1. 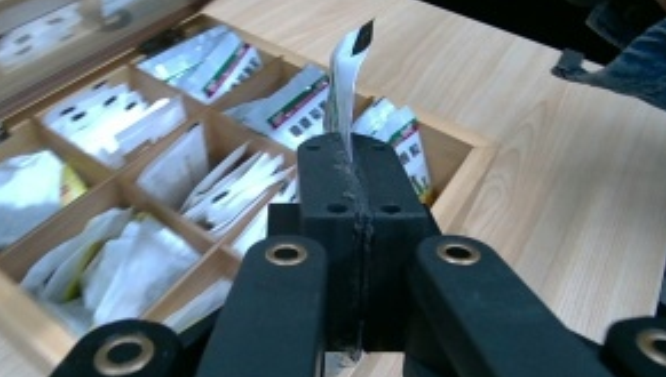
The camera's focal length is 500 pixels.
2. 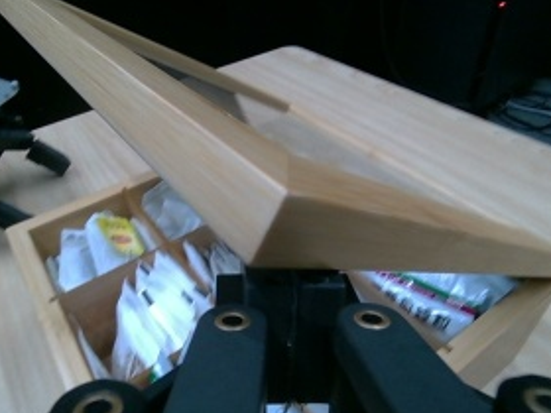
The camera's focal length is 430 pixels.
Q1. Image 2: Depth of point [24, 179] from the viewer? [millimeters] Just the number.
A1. 427

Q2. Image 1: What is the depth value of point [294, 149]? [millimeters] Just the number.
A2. 279

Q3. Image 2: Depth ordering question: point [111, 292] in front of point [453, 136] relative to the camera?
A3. yes

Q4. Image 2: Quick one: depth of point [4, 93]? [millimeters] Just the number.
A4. 337

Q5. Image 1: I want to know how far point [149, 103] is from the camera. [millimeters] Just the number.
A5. 314

